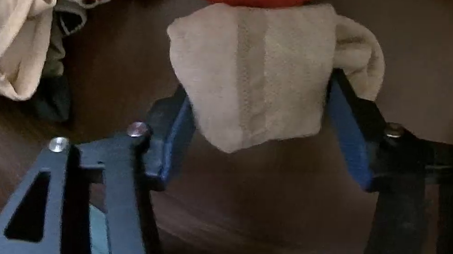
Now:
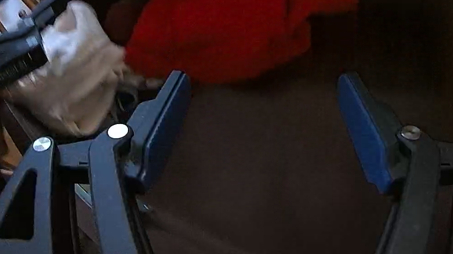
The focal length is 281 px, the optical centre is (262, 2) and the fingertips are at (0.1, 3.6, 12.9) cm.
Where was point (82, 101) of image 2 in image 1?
[10, 47]
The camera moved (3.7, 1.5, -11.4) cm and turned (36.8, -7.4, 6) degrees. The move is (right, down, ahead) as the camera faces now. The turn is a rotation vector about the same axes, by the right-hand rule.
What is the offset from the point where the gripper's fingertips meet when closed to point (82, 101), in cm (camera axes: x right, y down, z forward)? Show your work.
In image 1: (10, 47)
Lens distortion: large, but it mostly cancels out here
Without the rotation = (10, 47) rotated by (-36.8, 7.4, -6) degrees = (0, 307)
Disparity in y = 307 - 101 = 206 px
Pixels from centre = 307 - 2 = 305 px
Depth = (focal length × move down - pixels from centre × move ahead) / disparity = (281 × 1.5 - 305 × (-11.4)) / 206 = (421.5 - (-3477)) / 206 = 3898.5 / 206 = 18.9 cm
Right of the camera ≈ -15.1 cm
Down from the camera ≈ 8.3 cm
Offset = (right, down, depth) - fingertips = (-15.1, 8.3, 18.9) - (0.1, 3.6, 12.9) = (-15.2, 4.7, 6.0) cm
Between the fingers? no
